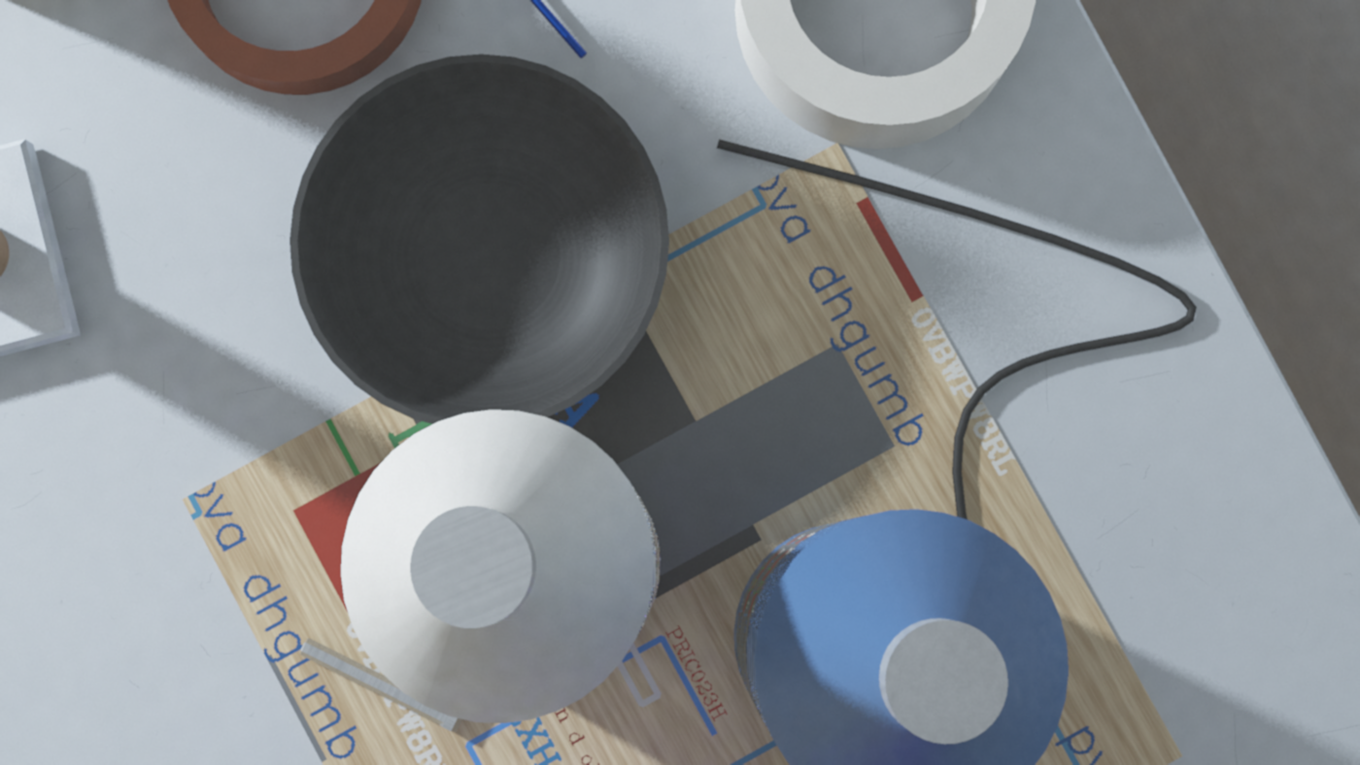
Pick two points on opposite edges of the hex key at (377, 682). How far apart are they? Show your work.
Physical size ≈ 6.8 cm
Endpoints: (303, 645), (460, 724)
Size in pixels = √((460 - 303)² + (724 - 645)²) = 176 px
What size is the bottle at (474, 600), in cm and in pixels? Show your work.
Physical size ≈ 8.7 cm
Endpoints: (413, 698), (581, 434)
Size in pixels = √((581 - 413)² + (698 - 434)²) = 313 px
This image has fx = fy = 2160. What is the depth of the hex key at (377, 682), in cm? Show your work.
Depth = focal length × physical size / size in pixels = 2160 × 6.8 / 176 = 83.5 cm
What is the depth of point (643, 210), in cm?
82.3
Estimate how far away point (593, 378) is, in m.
0.811
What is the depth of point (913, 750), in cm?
56.0
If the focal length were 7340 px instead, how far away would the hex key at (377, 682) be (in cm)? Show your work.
Depth = focal length × physical size / size in pixels = 7340 × 6.8 / 176 = 283.6 cm
